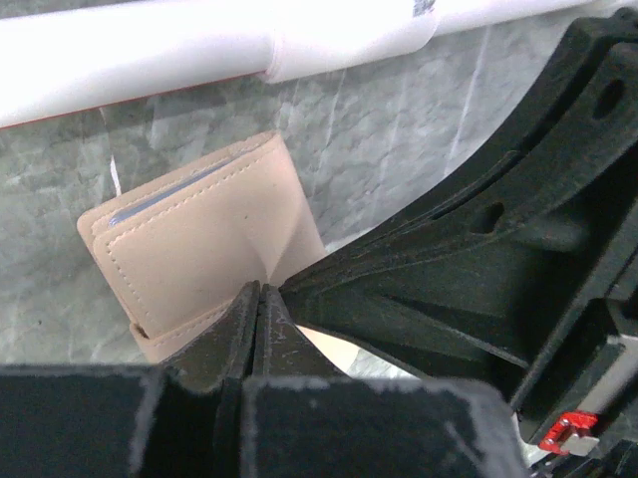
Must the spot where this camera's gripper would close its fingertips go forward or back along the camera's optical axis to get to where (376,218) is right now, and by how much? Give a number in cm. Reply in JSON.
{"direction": "forward", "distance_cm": 5.7}

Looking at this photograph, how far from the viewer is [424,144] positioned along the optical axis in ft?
0.693

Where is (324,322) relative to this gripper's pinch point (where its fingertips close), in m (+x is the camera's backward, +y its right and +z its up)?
(-0.001, 0.021, -0.010)

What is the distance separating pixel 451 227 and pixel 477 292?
25 mm

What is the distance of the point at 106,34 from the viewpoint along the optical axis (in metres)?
0.105

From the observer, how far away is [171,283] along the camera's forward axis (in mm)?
139

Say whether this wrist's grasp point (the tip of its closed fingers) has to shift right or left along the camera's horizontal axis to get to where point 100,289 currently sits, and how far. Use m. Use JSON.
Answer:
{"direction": "left", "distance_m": 0.058}

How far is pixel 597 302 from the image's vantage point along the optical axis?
0.104m

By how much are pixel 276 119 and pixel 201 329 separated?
0.084 metres

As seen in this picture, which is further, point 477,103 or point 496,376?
point 477,103

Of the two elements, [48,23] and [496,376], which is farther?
[496,376]

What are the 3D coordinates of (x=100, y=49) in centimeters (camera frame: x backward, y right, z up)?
(-10.5, -5.6, 4.9)

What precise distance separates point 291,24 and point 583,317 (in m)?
0.111

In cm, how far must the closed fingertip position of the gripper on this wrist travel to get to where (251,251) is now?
1.5

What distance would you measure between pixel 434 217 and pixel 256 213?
0.058 m

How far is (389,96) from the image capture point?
19.4cm

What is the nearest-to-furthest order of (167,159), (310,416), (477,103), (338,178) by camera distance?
(310,416) → (167,159) → (338,178) → (477,103)

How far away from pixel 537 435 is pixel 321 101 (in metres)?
0.136

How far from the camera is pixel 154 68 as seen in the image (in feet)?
0.373

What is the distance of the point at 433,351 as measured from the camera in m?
0.144

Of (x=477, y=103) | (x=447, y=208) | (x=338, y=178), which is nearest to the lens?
(x=447, y=208)

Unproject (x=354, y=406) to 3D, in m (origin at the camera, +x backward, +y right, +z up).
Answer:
(-0.032, 0.003, -0.013)

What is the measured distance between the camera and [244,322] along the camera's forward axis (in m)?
0.103

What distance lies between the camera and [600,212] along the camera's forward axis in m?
0.098

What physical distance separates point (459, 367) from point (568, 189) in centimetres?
7.1

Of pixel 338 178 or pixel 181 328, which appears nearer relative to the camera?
pixel 181 328

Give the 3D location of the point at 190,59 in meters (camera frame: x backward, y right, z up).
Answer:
(-0.118, -0.036, 0.051)
